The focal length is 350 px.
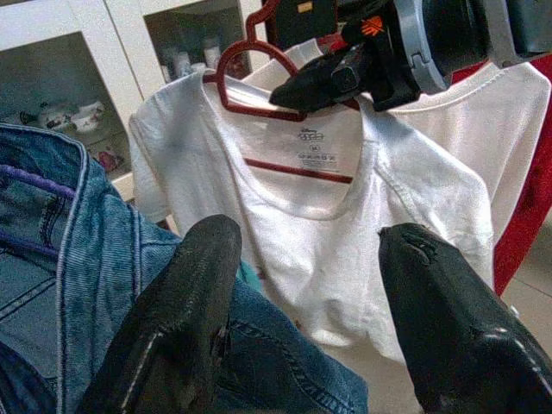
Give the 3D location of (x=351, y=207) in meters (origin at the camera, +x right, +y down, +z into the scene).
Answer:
(0.060, -0.002, 0.296)

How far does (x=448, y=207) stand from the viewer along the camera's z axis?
0.874ft

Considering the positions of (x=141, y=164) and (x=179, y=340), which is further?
(x=141, y=164)

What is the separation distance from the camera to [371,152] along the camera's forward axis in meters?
0.252

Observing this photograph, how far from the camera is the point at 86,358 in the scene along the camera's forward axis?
4.53 inches

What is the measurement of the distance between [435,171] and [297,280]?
0.172 meters

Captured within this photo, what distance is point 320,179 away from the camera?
1.037 ft

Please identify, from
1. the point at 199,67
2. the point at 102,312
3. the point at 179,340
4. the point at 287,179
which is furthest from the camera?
the point at 199,67

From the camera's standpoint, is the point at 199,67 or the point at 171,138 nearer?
the point at 171,138

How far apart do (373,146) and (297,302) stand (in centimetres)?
18.9

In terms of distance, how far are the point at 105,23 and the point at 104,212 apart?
26.65 inches

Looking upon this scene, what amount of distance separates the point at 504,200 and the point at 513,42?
0.298m

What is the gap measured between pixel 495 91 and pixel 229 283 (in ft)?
1.194

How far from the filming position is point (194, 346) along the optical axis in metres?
0.063

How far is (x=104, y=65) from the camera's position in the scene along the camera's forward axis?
0.685m

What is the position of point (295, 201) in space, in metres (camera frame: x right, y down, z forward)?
(0.014, -0.009, 0.343)

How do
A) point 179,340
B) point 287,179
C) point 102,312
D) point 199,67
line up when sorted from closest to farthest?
1. point 179,340
2. point 102,312
3. point 287,179
4. point 199,67

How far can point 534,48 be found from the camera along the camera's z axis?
16.0cm

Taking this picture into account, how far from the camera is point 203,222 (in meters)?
0.093

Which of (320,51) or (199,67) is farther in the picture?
(199,67)

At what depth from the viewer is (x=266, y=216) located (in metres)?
0.350

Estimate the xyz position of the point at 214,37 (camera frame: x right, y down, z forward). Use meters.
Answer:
(-0.170, -0.442, 0.882)

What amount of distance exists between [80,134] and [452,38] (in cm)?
83.1
